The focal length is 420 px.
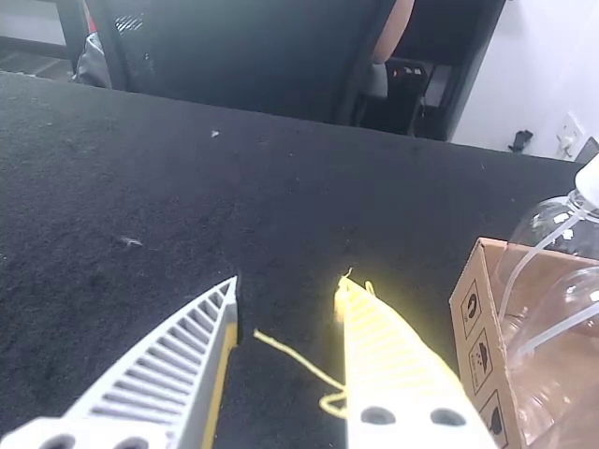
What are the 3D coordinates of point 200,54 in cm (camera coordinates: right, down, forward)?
(-12.1, -22.6, 58.8)

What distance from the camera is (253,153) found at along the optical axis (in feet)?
1.18

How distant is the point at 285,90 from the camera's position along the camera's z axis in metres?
0.60

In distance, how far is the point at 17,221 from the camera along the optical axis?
27.2 centimetres

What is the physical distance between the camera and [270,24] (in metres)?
0.55

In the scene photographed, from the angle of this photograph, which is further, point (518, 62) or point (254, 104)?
point (518, 62)

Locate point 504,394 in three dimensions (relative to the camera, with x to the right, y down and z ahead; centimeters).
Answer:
(8.2, 6.6, 16.2)

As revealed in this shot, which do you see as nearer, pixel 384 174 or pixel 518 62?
pixel 384 174

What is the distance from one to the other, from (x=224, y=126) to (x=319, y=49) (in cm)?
23.8

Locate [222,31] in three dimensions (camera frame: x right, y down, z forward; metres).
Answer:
(-0.087, -0.248, 0.564)

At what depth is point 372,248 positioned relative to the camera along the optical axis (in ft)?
0.93

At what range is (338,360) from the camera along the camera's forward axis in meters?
0.22

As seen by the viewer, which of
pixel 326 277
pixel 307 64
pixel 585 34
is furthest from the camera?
pixel 585 34

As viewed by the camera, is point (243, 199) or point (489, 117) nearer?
point (243, 199)

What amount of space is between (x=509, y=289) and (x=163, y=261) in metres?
0.19

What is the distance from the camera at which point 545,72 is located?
4.201 feet

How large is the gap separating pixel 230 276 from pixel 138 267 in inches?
2.11

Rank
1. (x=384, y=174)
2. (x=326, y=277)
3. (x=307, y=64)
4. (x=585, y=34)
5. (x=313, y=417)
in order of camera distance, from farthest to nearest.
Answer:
(x=585, y=34)
(x=307, y=64)
(x=384, y=174)
(x=326, y=277)
(x=313, y=417)

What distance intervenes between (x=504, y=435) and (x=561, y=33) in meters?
1.41

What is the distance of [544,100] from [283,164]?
1303 mm

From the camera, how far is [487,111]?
1.38 m

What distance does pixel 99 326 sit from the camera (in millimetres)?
217

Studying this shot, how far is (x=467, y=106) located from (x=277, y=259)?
1.34 m
